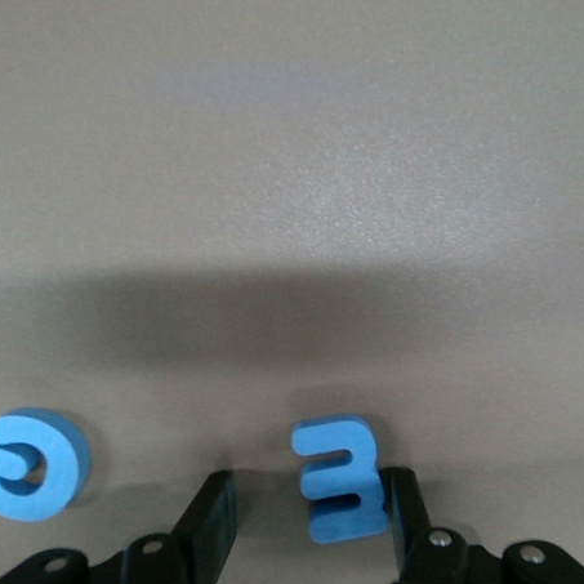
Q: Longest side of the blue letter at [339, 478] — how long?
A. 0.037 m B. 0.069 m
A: A. 0.037 m
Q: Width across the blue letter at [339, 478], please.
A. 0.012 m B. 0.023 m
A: B. 0.023 m
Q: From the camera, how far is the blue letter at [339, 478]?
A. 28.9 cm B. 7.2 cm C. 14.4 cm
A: C. 14.4 cm
